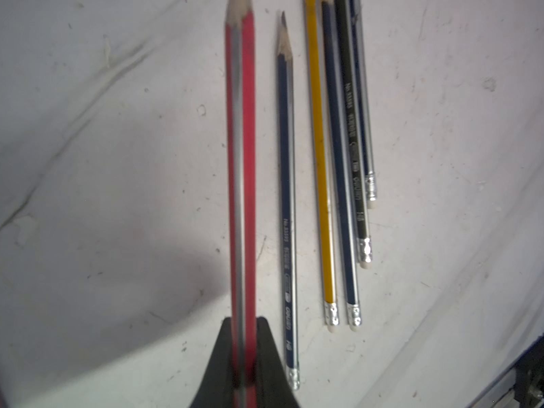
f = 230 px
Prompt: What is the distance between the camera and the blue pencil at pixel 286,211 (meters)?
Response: 0.120 meters or so.

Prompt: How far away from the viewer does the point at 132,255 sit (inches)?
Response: It's about 3.6 inches away.

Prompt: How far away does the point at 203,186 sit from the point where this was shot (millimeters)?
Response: Roughly 100 millimeters.

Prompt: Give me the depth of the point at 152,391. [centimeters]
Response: The camera is 10.3 centimeters from the point at 152,391.

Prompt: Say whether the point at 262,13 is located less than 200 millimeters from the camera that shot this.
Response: yes

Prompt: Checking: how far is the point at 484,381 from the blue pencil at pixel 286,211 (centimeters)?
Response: Approximately 30.5 centimeters.

